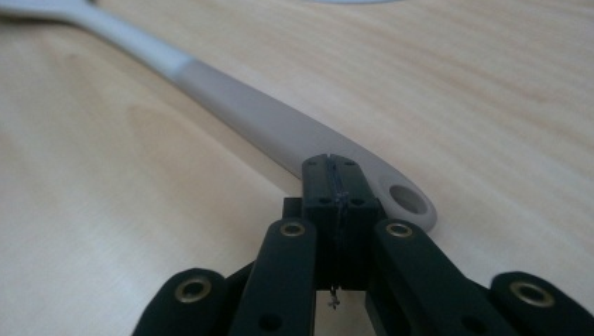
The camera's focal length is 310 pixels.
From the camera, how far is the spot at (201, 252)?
110 millimetres
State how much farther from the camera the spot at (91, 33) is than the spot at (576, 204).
59 millimetres
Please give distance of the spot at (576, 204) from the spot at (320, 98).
110 millimetres
